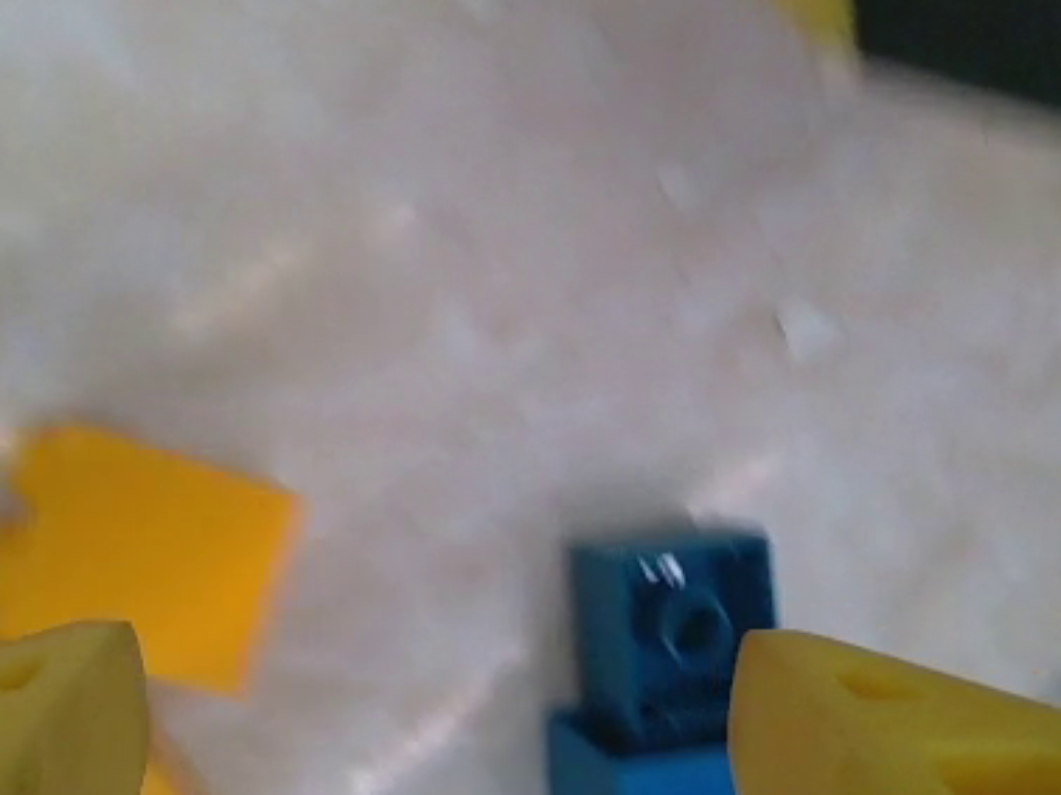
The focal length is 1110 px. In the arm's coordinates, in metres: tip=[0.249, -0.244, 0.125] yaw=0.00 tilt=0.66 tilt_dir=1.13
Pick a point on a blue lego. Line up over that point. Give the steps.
Blue lego: at (666, 720)
Going straight down, the gripper lands at: (273, 567)
Error right in the picture ≈ 0.070 m
Error up in the picture ≈ -0.029 m
Picture right, in the arm's axes = (cos(yaw), sin(yaw)) = (cos(0.00), sin(0.00)) = (1.000, 0.000)
Picture up, in the arm's axes = (-sin(yaw), cos(yaw)) = (0.000, 1.000)
Move = error right * picture right + error up * picture up = 0.070 * (1.000, 0.000) + (-0.029) * (0.000, 1.000) = (0.070, -0.029) m
Goal = tip + move = (0.249, -0.244) + (0.070, -0.029) = (0.319, -0.273) m
Length of the move = sqrt(0.070^2 + (-0.029)^2) = 0.076 m
Lined up already (within 0.02 m)? 0.076 >= 0.02, so no
